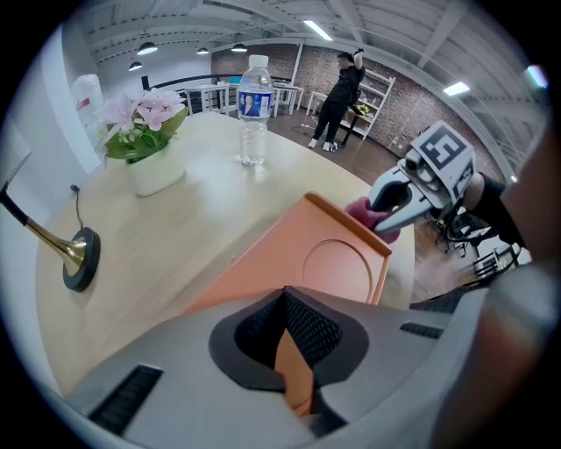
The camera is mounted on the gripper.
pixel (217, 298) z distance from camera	106 mm
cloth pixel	(371, 214)
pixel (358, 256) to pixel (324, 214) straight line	65 mm
